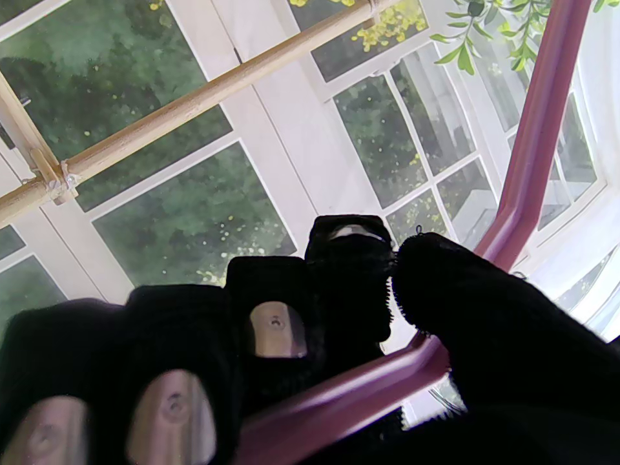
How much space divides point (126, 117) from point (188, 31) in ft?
0.422

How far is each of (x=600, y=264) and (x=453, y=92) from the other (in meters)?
0.425

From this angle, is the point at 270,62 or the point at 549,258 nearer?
the point at 270,62

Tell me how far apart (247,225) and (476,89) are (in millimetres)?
402

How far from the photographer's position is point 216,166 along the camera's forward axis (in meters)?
0.463

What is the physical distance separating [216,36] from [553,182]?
22.35 inches

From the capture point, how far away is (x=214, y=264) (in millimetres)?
492

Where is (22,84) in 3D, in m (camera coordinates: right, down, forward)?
(-0.329, -0.170, 0.365)

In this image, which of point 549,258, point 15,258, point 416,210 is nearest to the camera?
point 15,258

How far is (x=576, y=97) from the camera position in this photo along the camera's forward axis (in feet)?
2.037

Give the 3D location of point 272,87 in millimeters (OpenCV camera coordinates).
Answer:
(-51, -192, 466)

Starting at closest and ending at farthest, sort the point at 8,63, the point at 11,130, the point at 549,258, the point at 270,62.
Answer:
the point at 11,130
the point at 270,62
the point at 8,63
the point at 549,258

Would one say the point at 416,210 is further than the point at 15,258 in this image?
Yes

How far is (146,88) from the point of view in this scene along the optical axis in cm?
40.9

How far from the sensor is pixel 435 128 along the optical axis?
0.559 m

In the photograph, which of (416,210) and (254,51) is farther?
(416,210)

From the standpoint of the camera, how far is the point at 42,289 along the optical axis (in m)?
0.429

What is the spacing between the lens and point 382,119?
528mm

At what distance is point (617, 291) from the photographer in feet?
2.365

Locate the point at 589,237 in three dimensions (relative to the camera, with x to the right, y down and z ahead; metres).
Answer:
(0.479, 0.010, 0.670)

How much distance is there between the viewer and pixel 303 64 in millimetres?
473

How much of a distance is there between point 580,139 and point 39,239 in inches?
32.91

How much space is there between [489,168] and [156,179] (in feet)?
1.686
